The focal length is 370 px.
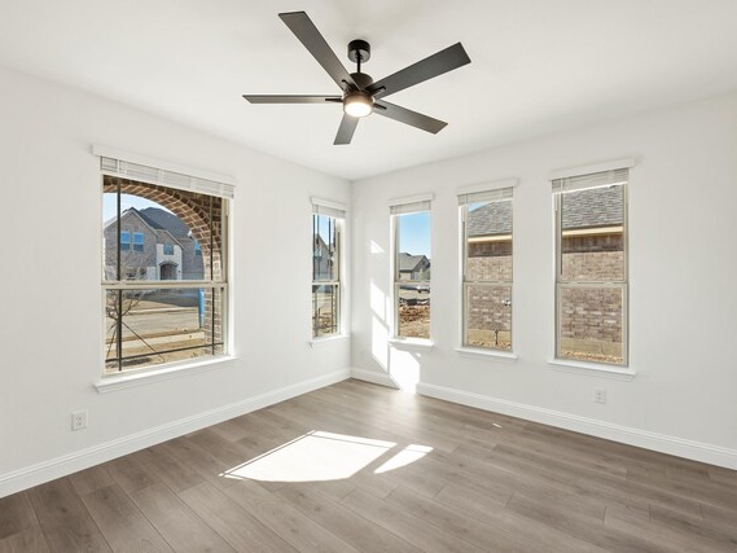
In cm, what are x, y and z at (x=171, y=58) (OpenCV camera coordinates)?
(-122, -135, 235)

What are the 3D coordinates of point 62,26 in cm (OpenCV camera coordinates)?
(-166, -136, 207)

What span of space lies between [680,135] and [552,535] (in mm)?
2992

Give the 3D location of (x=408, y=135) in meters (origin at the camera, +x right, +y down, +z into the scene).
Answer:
(0.38, -1.33, 3.51)

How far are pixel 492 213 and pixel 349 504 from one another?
3.01 metres

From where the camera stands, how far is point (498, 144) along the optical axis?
3.74 metres

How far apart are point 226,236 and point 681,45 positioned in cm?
374

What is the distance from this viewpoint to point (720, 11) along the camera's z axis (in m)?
1.86

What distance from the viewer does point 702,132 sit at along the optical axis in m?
2.75

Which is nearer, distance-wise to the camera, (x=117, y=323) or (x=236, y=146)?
(x=117, y=323)

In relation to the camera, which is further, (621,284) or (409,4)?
(621,284)

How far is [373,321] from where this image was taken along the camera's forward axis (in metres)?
4.88

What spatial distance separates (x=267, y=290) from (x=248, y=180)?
1.16 metres

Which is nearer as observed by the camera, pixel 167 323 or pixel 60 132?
pixel 60 132

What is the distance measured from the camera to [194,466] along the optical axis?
9.14ft

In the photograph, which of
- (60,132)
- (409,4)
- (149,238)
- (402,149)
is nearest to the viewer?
(409,4)

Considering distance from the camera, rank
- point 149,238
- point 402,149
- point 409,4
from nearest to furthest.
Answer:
point 409,4 → point 149,238 → point 402,149

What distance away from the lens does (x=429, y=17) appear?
1.94 metres

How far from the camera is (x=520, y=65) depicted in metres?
2.36

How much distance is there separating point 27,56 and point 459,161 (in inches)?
140

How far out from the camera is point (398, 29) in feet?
6.66

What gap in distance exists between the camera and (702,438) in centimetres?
276

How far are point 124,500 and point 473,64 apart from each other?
352 centimetres
